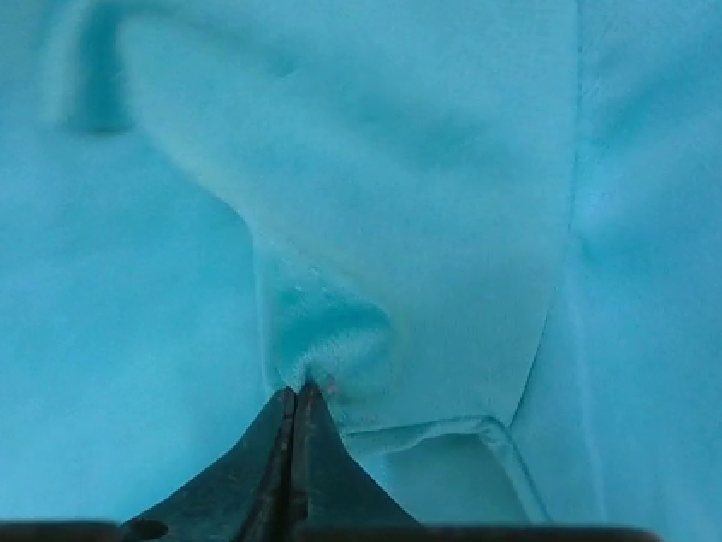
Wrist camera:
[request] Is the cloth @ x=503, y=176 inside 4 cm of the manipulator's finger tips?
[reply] Nope
